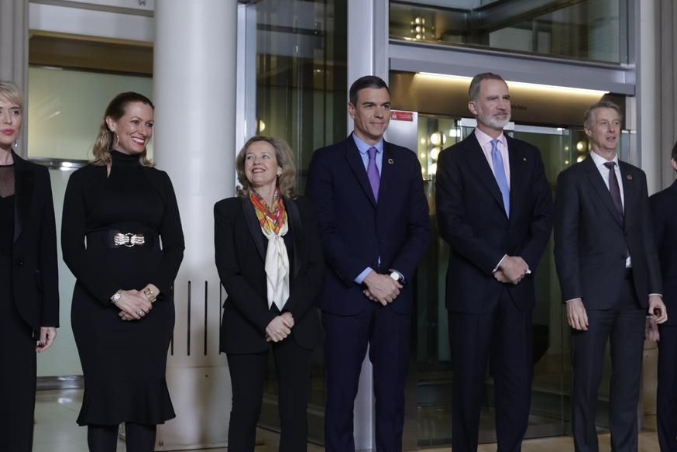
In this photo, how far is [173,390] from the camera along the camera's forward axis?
6.58 m

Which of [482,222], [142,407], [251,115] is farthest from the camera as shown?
[251,115]

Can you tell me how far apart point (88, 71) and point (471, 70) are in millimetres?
5360

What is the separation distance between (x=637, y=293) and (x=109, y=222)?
2.44 metres

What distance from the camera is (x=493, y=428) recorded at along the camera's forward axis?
6675 millimetres

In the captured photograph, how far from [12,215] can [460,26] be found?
131 inches

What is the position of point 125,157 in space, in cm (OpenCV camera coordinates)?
(-77, -25, 403)

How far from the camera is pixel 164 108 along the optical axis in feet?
22.2

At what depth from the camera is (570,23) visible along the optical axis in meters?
6.62

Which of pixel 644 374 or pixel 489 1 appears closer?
pixel 489 1

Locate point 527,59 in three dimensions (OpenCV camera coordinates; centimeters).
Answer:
(113, -100, 643)

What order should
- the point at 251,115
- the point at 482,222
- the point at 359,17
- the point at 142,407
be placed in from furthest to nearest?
the point at 251,115, the point at 359,17, the point at 482,222, the point at 142,407

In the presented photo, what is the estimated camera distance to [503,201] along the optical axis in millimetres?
4780

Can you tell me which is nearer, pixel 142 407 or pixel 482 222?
pixel 142 407

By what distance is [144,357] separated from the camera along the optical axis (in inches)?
157

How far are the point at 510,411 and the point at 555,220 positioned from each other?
2.95ft

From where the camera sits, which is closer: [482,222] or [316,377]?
[482,222]

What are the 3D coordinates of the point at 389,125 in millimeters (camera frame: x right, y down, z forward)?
(288, -565, 6140)

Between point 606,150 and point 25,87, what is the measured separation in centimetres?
444

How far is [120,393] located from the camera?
3934mm

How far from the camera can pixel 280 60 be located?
22.9 feet

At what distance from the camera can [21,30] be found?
7.92 meters

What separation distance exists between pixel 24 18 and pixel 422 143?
10.8 ft
